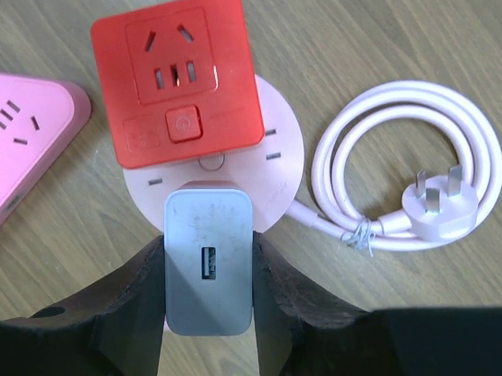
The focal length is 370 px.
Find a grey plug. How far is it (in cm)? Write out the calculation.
Pixel: (208, 271)
Opposite edges: (209, 186), (209, 334)
Span in pixels = 334 - 186 = 148 px
True span ≈ 5.4 cm
Distance from the camera = focal length × true span / span in pixels = 370 × 5.4 / 148 = 13.5 cm
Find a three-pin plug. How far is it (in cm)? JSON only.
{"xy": [436, 200], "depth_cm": 18.9}
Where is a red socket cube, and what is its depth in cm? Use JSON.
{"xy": [175, 78], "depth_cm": 13.9}
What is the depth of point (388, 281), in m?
0.22
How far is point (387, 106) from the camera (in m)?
0.21
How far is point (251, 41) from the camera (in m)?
0.22
